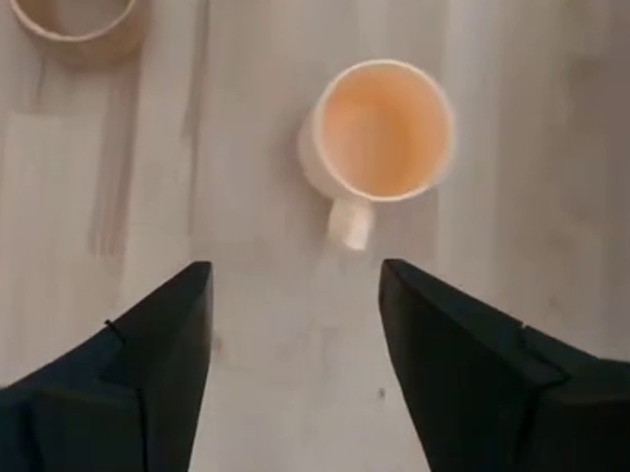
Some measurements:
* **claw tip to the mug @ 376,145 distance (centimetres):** 29.2
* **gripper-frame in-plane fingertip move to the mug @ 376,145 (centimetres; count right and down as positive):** 8.6, 4.5
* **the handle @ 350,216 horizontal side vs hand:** right
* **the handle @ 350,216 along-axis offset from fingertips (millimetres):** 198
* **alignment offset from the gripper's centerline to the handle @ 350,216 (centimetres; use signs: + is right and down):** 5.4, 7.0
